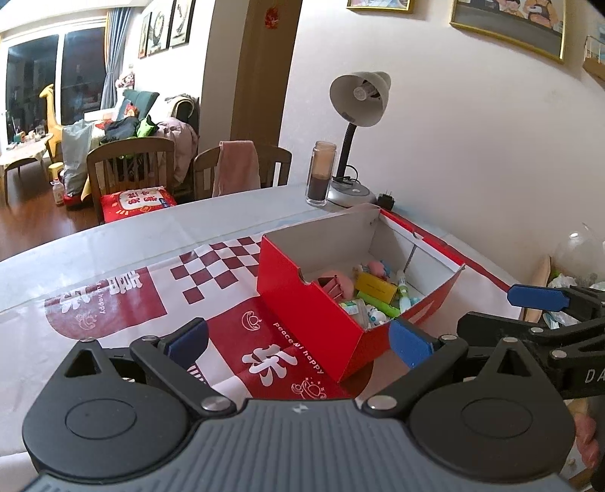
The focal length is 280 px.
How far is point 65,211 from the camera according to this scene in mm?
1827

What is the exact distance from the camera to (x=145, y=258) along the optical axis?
486mm

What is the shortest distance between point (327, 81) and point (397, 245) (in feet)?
2.79

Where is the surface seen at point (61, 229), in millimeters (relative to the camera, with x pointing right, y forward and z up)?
(-1837, 1624, 175)

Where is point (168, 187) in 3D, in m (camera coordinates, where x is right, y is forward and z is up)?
(-0.648, 1.293, 0.325)

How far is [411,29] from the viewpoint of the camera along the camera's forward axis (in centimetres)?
68.1

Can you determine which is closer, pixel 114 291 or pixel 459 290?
pixel 114 291

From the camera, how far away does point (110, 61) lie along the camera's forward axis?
2836mm

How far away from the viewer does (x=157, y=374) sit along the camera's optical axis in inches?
2.72

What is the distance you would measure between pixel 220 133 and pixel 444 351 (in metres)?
2.36

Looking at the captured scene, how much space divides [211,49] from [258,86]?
55.0 cm

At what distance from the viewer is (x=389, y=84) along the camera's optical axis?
596 millimetres

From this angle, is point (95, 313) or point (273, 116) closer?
point (95, 313)

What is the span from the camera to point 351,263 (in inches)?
22.14

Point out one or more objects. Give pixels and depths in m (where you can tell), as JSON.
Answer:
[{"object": "tall glass jar", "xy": [320, 174]}, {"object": "grey desk lamp", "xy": [357, 102], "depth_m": 0.607}, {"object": "red-and-white printed cloth", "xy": [125, 299], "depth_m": 0.394}, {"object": "yellow packet", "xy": [374, 286], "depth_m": 0.464}, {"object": "red cardboard box", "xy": [310, 303], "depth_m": 0.342}]

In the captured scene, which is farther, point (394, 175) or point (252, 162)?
point (252, 162)

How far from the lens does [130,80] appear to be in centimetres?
322.7

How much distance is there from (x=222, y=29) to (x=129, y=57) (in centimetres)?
280.1
